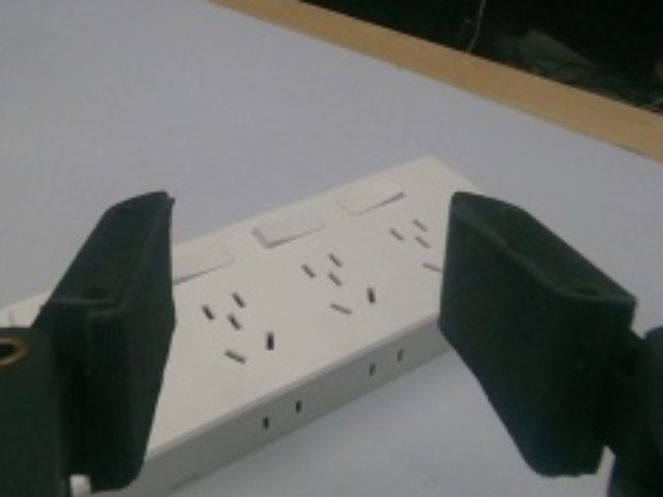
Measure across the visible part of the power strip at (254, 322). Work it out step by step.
Physical span ≈ 8.6 cm
Endpoints: (211, 236), (306, 423)
Span in the image = sqrt((306 - 211)^2 + (423 - 236)^2) = 210 px
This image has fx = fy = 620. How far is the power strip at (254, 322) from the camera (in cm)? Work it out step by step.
Depth = focal length * physical span / span in the image = 620 * 8.6 / 210 = 25.4 cm
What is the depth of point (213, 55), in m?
0.48
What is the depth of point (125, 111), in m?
0.41
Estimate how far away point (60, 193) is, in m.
0.34
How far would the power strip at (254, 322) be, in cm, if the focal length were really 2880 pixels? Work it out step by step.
Depth = focal length * physical span / span in the image = 2880 * 8.6 / 210 = 117.9 cm
